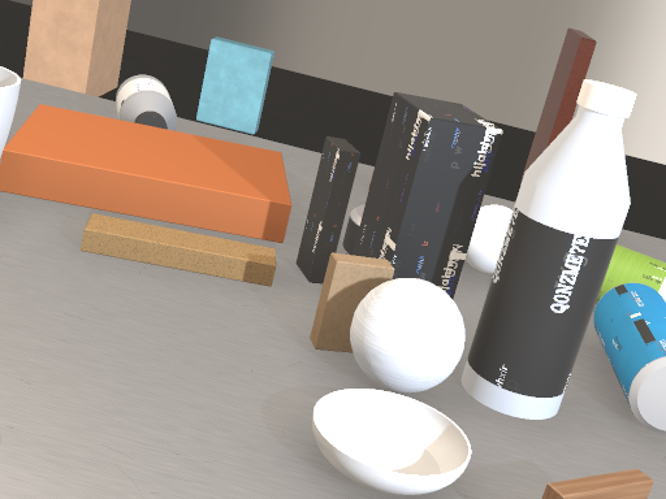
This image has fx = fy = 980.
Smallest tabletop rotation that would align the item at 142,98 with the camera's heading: 19°
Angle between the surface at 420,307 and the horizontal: 37°
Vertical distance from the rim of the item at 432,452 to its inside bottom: 17 mm
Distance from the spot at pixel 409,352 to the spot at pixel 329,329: 76 mm
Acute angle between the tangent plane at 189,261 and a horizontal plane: 90°
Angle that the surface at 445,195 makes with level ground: 90°
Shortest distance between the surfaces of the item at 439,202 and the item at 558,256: 33 mm
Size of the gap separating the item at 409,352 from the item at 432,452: 21 mm
